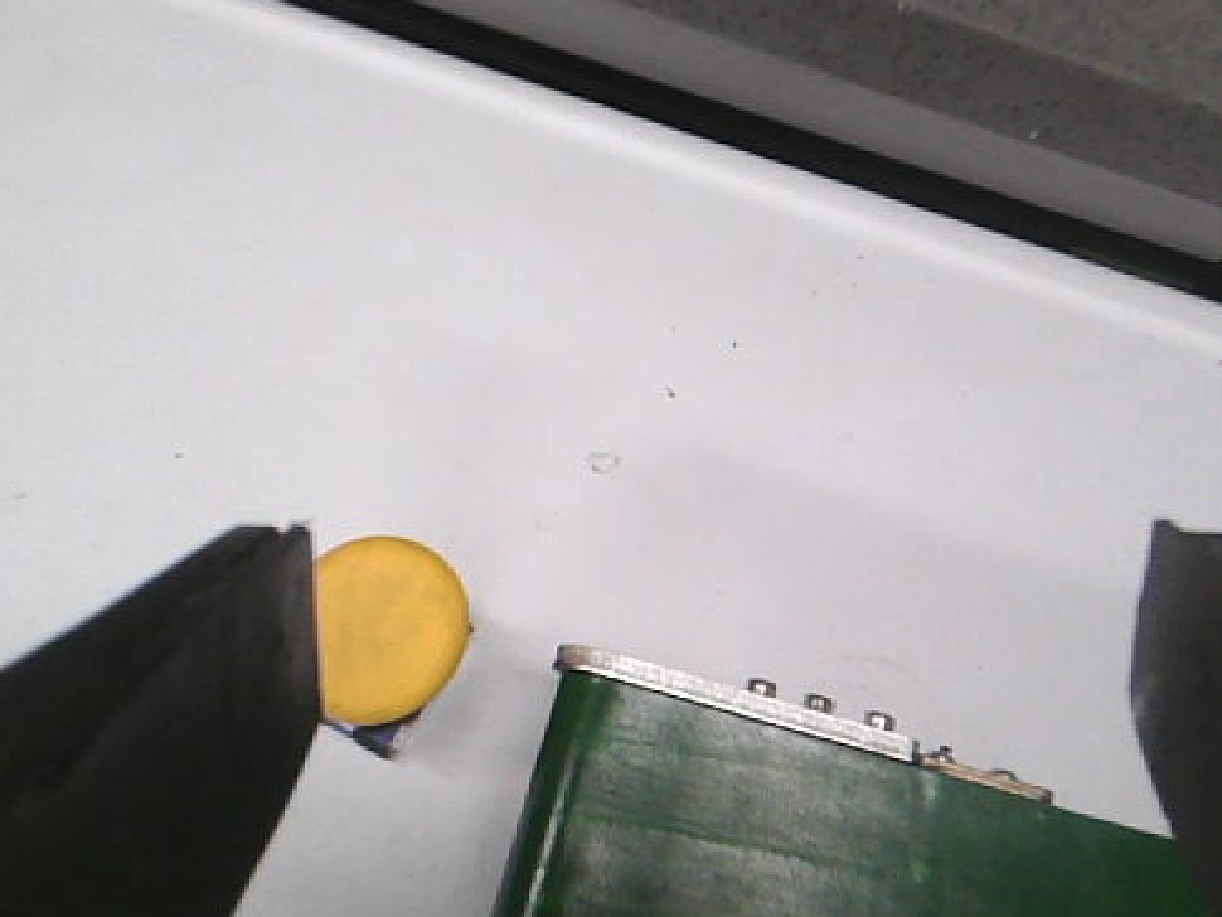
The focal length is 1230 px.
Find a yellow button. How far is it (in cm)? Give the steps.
Position in the image: (391, 600)
Edges: (390, 536), (397, 718)
Span in the image = sqrt((397 - 390)^2 + (718 - 536)^2) = 182 px
True span: about 3.8 cm
Depth = focal length * true span / span in the image = 1230 * 3.8 / 182 = 25.7 cm
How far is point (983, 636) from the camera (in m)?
0.357
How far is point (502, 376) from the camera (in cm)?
36.3
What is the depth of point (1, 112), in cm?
36.6
